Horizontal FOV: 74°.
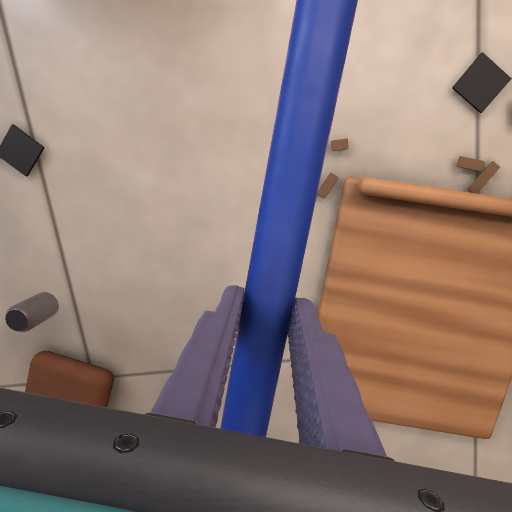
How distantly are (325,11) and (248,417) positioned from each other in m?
0.218

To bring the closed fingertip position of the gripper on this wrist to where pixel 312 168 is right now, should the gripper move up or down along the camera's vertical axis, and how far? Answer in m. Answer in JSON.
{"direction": "up", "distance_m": 0.078}

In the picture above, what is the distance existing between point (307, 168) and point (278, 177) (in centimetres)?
1.5

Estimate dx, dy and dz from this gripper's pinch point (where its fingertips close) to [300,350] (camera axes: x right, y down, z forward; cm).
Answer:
(1.3, 0.9, -5.5)

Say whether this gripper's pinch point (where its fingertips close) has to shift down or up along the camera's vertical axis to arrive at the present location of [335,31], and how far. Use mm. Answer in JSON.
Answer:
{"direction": "up", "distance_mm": 139}

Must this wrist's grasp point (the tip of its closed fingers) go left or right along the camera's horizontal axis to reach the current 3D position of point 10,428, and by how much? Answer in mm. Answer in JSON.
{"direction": "left", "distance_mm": 52}

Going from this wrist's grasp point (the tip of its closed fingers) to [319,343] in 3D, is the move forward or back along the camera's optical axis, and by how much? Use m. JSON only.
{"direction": "back", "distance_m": 0.061}

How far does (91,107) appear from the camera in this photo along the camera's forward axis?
464mm

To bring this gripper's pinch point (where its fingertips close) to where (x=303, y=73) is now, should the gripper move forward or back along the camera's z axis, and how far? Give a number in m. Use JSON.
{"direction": "back", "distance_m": 0.040}

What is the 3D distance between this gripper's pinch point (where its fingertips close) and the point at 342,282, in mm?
298

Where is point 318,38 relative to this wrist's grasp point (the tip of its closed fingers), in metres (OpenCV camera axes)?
(0.023, -0.136, -0.044)

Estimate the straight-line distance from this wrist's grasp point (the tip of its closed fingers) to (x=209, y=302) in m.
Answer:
0.322

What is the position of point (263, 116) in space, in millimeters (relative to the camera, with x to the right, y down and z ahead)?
(10, -187, 456)

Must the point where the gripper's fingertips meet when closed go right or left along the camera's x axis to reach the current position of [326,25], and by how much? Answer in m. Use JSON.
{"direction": "right", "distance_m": 0.027}

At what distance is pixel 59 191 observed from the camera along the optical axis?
491 mm

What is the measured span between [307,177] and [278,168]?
0.051ft

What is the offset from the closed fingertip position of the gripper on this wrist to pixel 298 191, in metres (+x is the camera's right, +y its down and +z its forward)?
(0.016, -0.066, -0.029)

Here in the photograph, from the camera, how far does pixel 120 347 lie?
540 mm

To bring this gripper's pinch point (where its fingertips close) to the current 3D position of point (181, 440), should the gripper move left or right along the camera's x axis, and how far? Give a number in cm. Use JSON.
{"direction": "left", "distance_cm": 2.1}

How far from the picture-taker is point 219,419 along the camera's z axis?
55.9 centimetres
